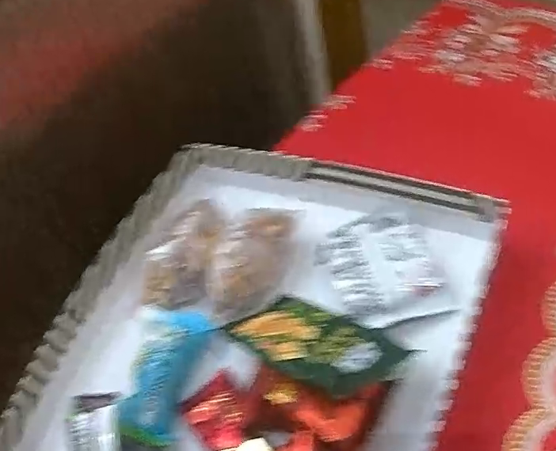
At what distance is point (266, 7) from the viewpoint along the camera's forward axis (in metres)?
0.625

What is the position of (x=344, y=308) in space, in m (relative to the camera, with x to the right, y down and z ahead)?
(0.035, 0.044, 0.249)

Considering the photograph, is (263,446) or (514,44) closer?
(263,446)

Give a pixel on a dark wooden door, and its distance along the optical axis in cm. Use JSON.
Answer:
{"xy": [4, 120], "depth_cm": 37.4}

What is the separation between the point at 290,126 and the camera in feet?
2.527

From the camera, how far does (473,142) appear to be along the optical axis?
1.140 ft

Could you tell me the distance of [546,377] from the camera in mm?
212

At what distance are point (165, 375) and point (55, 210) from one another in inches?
10.97

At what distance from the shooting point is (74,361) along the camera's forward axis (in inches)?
11.04

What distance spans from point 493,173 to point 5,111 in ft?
1.313

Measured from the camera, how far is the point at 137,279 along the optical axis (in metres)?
0.319

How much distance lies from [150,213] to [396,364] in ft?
0.652

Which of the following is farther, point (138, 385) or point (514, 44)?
point (514, 44)

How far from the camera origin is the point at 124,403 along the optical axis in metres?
0.231

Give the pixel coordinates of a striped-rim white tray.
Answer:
(463, 294)

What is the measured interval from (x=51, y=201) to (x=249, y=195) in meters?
0.224

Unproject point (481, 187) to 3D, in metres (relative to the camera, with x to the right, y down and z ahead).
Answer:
(0.137, -0.030, 0.313)

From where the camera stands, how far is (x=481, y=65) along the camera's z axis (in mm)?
424

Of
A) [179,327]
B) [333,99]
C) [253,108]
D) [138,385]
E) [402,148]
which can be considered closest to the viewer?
[138,385]
